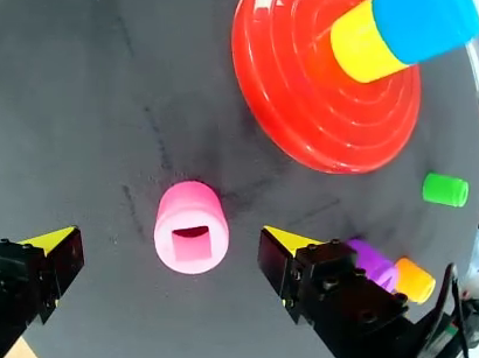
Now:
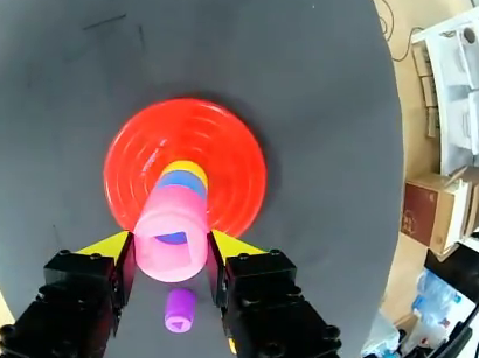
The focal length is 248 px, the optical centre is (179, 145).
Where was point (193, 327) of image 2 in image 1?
hidden
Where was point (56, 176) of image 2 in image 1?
[126, 83]
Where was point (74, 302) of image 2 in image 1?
on the gripper
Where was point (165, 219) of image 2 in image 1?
moved
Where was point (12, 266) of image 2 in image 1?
hidden
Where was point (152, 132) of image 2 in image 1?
out of view
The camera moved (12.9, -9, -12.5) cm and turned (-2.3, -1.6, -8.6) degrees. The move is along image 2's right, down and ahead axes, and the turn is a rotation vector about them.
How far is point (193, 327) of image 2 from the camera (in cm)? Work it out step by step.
Same point in image 1: hidden, so can't triangulate
Estimated depth: about 28.7 cm
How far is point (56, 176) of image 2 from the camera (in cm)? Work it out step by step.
Same point in image 1: (126, 83)
Lens distortion: too large to triangulate
Estimated depth: about 28.0 cm
